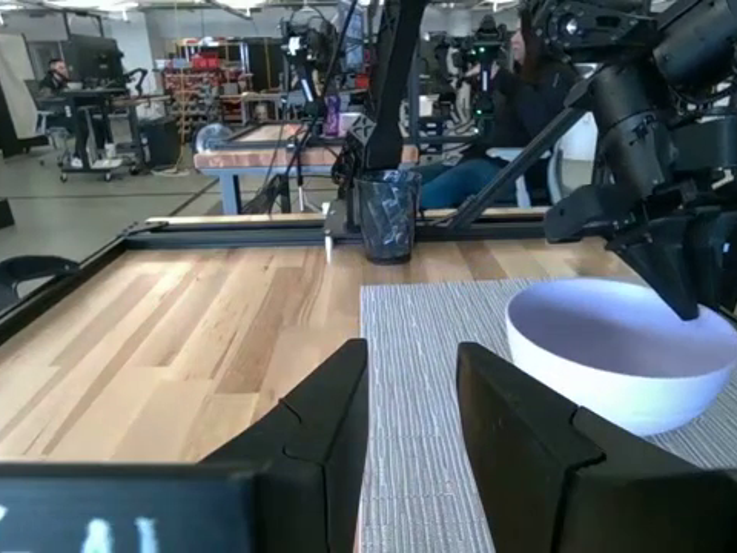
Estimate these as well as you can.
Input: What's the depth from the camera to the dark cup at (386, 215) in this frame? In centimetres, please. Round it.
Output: 69 cm
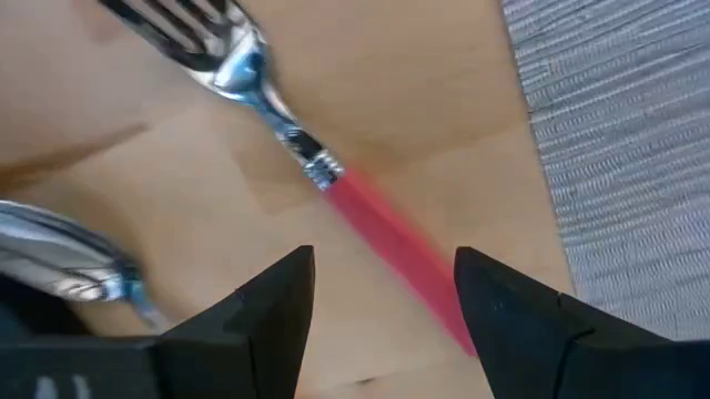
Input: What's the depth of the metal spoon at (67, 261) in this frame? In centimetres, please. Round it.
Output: 15 cm
